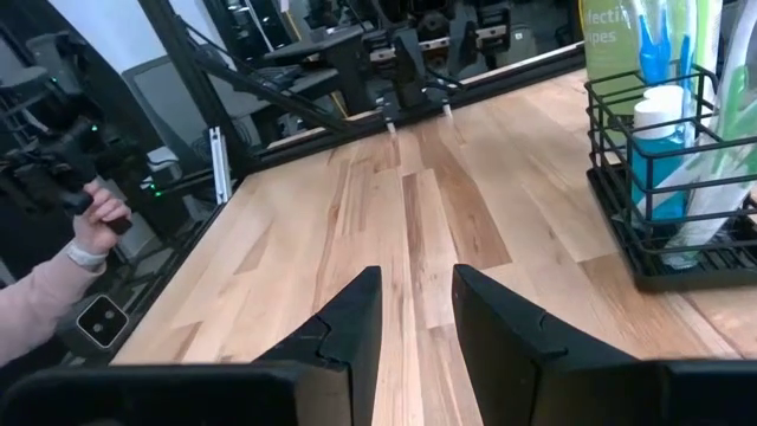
To line the gripper up with the small blue bottle, it should move 6.5 inches to the right and 1.2 inches up.
